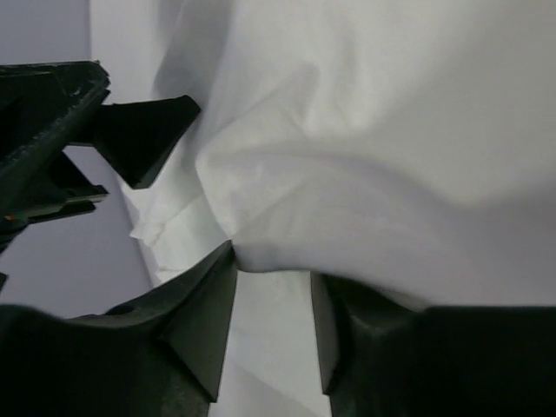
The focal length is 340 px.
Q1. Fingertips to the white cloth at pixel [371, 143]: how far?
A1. About 6.3 centimeters.

